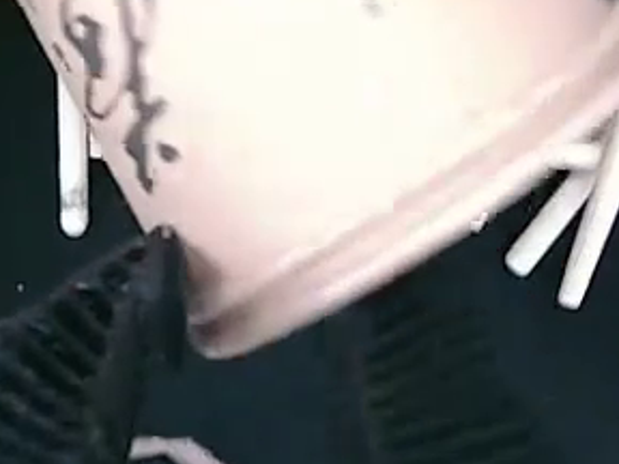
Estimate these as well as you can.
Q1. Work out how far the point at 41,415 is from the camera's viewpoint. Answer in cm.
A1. The z-distance from the camera to the point at 41,415 is 10.0 centimeters.

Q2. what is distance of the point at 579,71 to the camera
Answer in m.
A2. Measured from the camera, the point at 579,71 is 0.109 meters away.

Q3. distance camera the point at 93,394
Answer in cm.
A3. The camera is separated from the point at 93,394 by 10.4 centimeters.

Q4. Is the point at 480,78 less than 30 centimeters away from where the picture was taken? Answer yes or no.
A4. yes

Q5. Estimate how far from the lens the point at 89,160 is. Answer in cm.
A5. The z-distance from the camera to the point at 89,160 is 19.7 centimeters.

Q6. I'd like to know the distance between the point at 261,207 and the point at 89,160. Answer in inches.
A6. Going straight from the point at 261,207 to the point at 89,160 covers 3.6 inches.

